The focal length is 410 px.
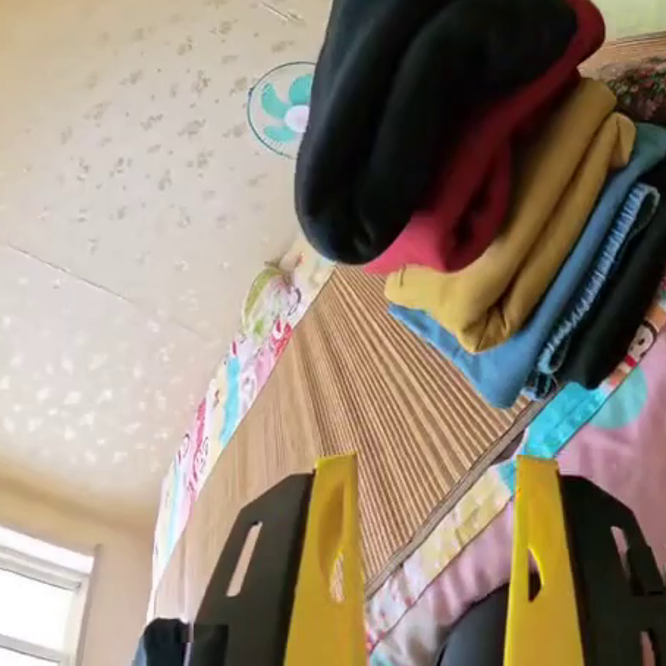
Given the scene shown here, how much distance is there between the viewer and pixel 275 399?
1059mm

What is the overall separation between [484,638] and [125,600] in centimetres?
222.8

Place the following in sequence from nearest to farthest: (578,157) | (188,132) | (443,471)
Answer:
(578,157) < (443,471) < (188,132)

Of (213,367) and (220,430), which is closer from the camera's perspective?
(220,430)

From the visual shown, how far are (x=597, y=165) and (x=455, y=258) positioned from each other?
0.458 feet

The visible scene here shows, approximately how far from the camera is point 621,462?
0.28 metres

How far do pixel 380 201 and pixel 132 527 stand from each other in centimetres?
257.5

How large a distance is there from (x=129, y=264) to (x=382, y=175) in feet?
5.70

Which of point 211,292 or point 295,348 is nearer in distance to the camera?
point 295,348

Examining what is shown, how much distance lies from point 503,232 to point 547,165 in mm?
64

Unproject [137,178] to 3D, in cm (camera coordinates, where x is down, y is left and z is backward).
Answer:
(-65.2, 78.7, -160.5)

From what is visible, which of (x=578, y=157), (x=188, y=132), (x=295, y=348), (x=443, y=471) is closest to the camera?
(x=578, y=157)

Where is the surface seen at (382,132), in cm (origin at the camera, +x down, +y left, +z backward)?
(-12.4, -2.4, -24.9)

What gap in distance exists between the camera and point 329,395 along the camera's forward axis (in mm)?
785

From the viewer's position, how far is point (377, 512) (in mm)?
481

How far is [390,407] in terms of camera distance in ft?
1.91

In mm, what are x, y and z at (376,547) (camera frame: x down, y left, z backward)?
(254, -45, -447)

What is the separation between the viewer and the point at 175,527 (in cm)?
147.7

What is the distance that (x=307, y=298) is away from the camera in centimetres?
125.7

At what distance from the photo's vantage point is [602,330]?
0.29 meters

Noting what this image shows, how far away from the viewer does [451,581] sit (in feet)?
1.13

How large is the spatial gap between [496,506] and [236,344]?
1.58 meters

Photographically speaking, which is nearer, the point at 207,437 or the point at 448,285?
the point at 448,285
